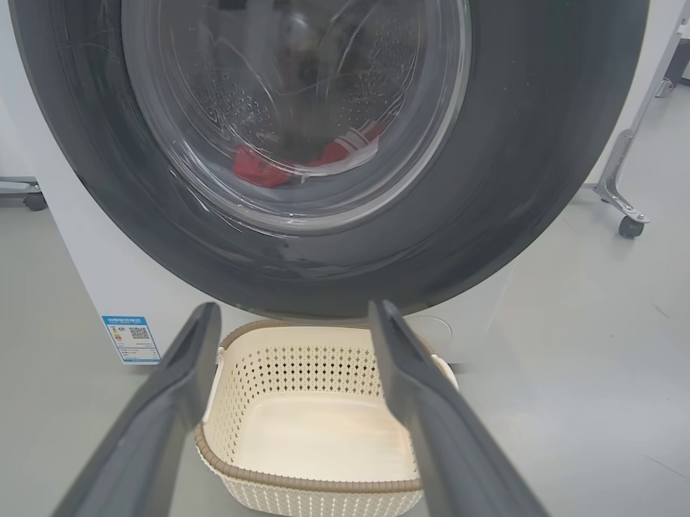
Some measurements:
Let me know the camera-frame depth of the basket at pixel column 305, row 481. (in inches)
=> The estimated depth of the basket at pixel column 305, row 481 from the camera is 13.3 in.
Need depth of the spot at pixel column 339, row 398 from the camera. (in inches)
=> The distance from the camera to the spot at pixel column 339, row 398 is 22.7 in.
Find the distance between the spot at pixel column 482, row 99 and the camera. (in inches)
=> The depth of the spot at pixel column 482, row 99 is 14.2 in.
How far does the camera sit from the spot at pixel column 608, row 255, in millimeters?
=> The spot at pixel column 608, row 255 appears at a camera distance of 1001 mm.
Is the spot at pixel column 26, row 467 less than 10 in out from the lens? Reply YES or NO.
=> NO
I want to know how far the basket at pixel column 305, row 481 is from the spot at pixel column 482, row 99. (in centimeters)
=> distance from the basket at pixel column 305, row 481 to the spot at pixel column 482, row 99 is roughly 38.0 cm
